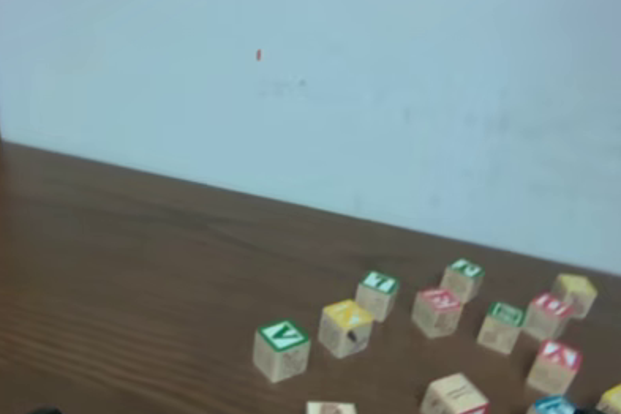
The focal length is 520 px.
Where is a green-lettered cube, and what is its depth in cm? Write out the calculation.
Pixel: (282, 345)
Edges: (254, 359), (309, 340)
Span in pixels = √((309 - 254)² + (359 - 340)²) = 58 px
True span ≈ 4.5 cm
Depth = focal length · true span / span in pixels = 520 · 4.5 / 58 = 40.3 cm
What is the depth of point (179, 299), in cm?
45.0
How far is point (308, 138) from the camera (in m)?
0.611
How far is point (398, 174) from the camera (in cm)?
60.9
